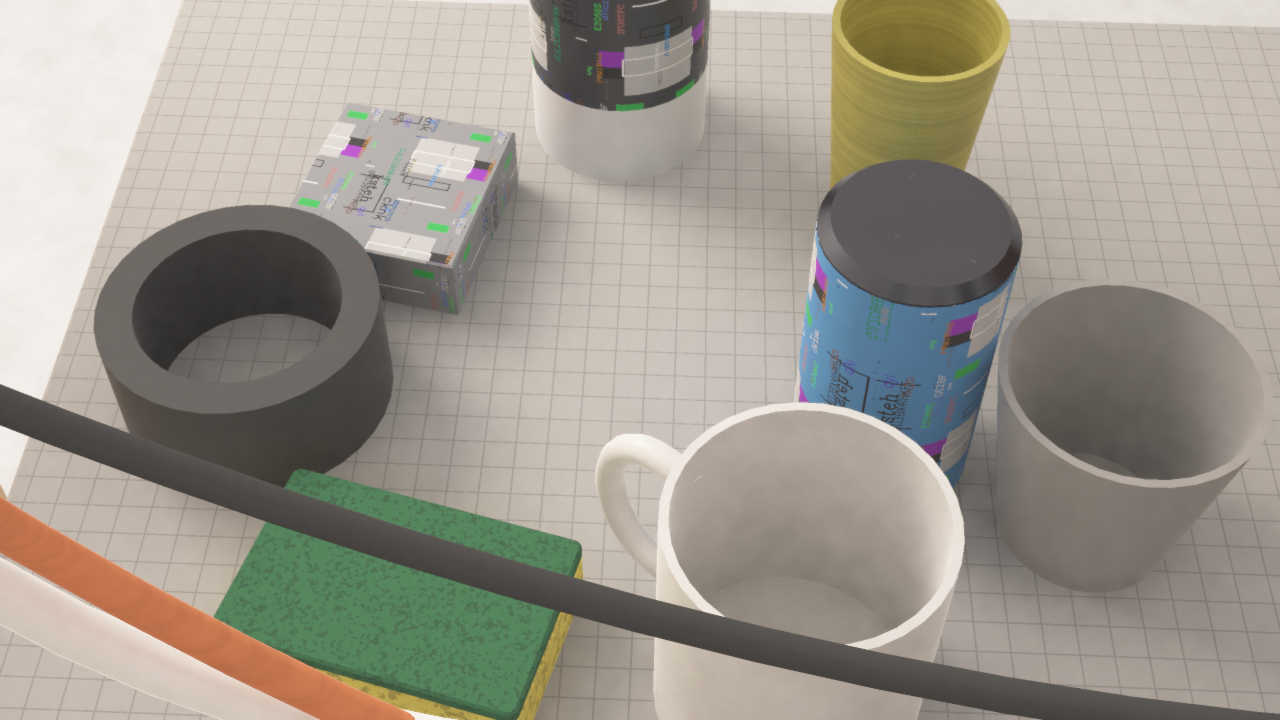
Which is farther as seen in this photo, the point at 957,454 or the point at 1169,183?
the point at 1169,183

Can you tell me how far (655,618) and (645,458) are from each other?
26.5cm

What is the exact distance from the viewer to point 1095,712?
244 mm

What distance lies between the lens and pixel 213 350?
648 mm

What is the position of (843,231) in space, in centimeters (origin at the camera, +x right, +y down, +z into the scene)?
(6.5, -4.1, 52.2)

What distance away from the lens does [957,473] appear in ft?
1.96

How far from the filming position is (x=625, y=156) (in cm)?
70.1

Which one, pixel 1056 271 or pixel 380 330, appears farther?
pixel 1056 271

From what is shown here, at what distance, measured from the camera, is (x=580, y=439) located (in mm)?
621

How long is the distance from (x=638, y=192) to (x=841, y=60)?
13.3cm

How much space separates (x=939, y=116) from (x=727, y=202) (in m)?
0.13

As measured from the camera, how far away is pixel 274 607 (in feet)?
1.77

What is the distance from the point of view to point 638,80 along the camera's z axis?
2.199 ft

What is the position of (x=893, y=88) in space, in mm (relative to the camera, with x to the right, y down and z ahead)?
(92, -98, 593)

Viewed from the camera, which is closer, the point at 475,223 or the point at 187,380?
the point at 187,380

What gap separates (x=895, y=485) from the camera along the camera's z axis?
513mm

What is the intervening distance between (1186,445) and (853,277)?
0.15 meters
